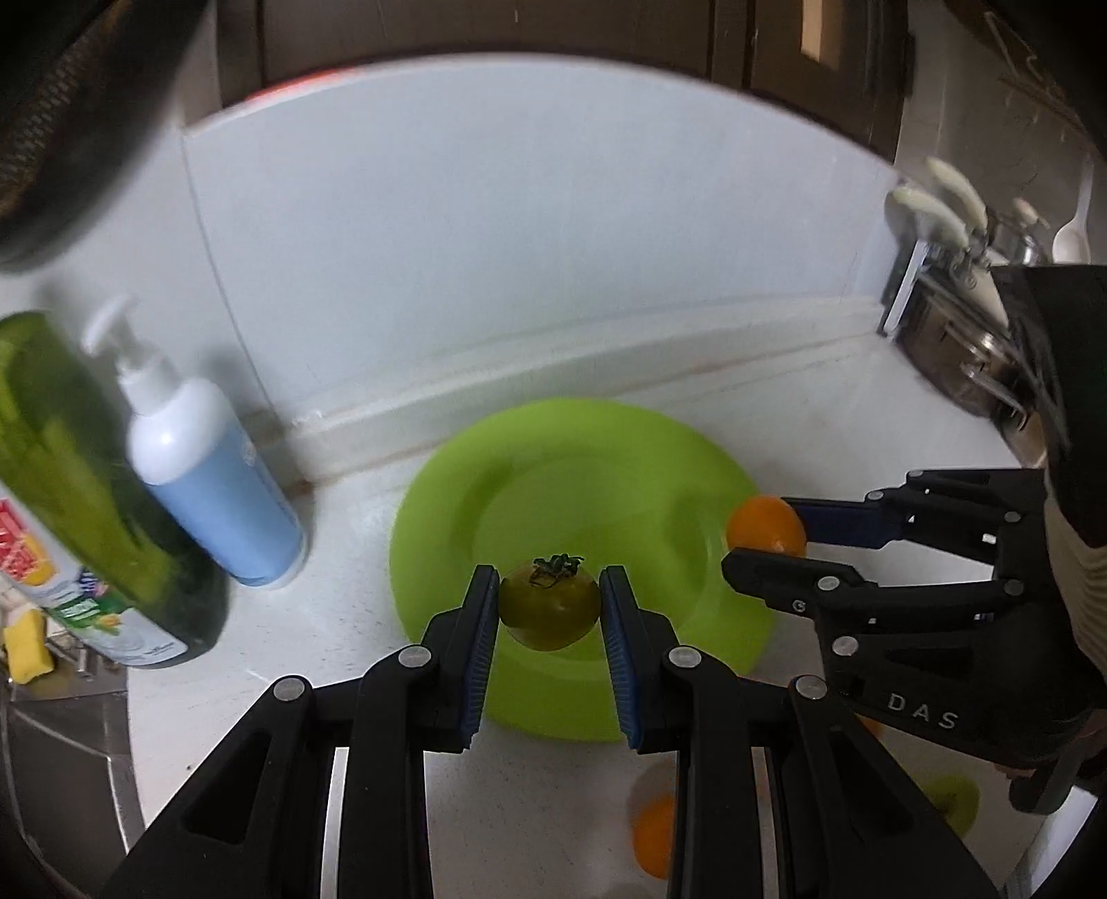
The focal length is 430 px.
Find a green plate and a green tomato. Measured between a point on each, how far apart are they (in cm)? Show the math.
Green plate: at (605, 482), depth ~ 26.9 cm
Green tomato: at (547, 600), depth ~ 10.6 cm
Difference across the image ~ 4.5 cm
Depth difference = 26.9 - 10.6 = 16.3 cm
Straight-line distance = sqrt(difference across the image**2 + depth difference**2) = sqrt(4.5**2 + 16.3**2) = 16.9 cm
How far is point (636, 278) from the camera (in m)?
0.284
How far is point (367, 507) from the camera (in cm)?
26.1
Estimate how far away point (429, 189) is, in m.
0.185
